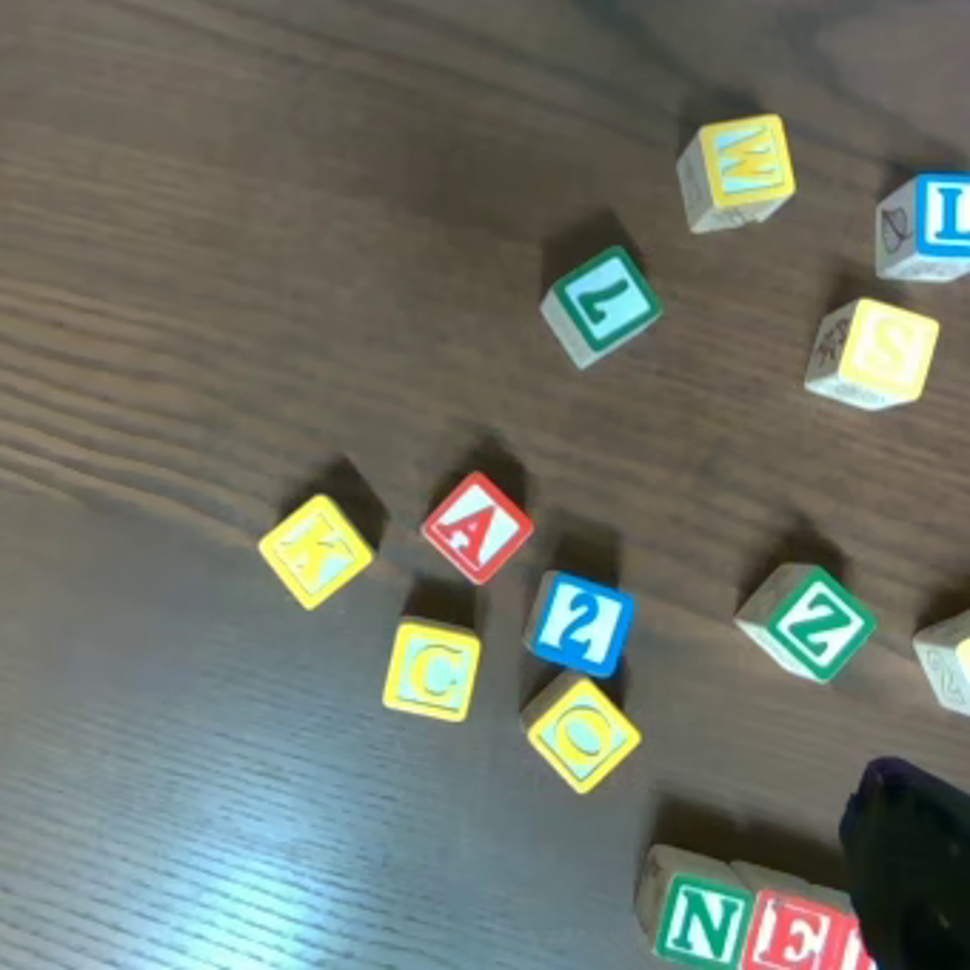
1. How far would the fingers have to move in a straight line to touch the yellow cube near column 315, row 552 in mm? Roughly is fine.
233 millimeters
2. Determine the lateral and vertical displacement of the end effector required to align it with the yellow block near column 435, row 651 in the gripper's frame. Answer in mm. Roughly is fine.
16 millimeters to the right, 122 millimeters down
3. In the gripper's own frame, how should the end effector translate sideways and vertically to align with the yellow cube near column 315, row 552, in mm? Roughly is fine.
26 millimeters to the left, 92 millimeters down
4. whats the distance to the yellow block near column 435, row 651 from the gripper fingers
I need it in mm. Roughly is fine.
231 millimeters
